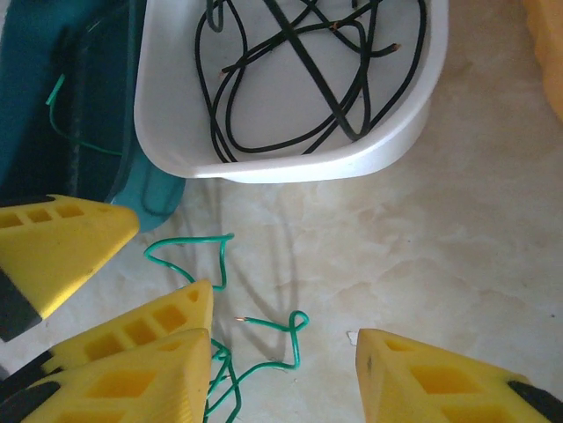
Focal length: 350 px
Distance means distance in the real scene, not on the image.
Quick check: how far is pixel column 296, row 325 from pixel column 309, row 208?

approximately 0.069 m

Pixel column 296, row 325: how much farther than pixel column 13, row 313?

approximately 0.056 m

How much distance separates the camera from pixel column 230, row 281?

approximately 0.227 m

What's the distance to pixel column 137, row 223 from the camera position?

approximately 0.177 m

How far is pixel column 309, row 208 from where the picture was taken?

approximately 0.210 m

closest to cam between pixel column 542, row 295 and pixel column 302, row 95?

pixel column 542, row 295

